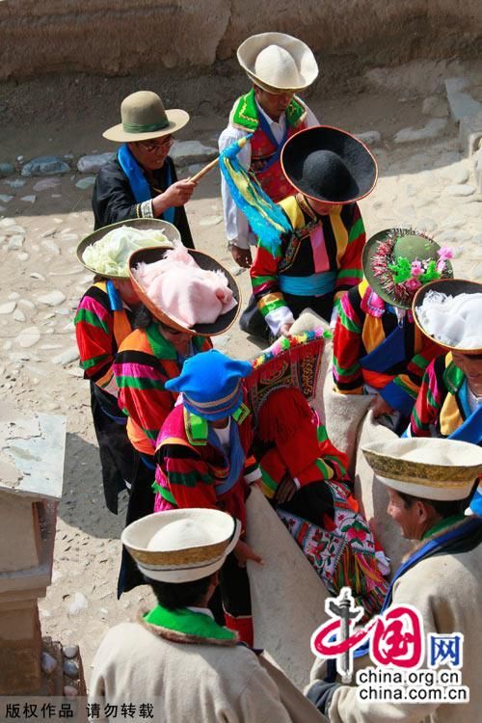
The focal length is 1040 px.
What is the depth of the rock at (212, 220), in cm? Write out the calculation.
Edge pixels: (199, 223), (221, 219)
Actual span ≈ 17.3 cm
Span in the image = √((221 − 199)² + (223 − 219)²) = 22 px
Depth = focal length × actual span / span in the image = 1040 × 17.3 / 22 = 817.8 cm
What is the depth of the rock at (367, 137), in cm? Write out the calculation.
Edge pixels: (355, 137), (380, 133)
Actual span ≈ 20.8 cm
Span in the image = √((380 − 355)² + (137 − 133)²) = 25 px
Depth = focal length × actual span / span in the image = 1040 × 20.8 / 25 = 865.3 cm
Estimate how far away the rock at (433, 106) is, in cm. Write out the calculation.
Edge pixels: (421, 107), (448, 107)
Actual span ≈ 22.9 cm
Span in the image = 448 − 421 = 27 px
Depth = focal length × actual span / span in the image = 1040 × 22.9 / 27 = 882.1 cm
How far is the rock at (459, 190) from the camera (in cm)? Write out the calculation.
Edge pixels: (446, 190), (476, 190)
Actual span ≈ 22.0 cm
Span in the image = 476 − 446 = 30 px
Depth = focal length × actual span / span in the image = 1040 × 22.0 / 30 = 762.7 cm
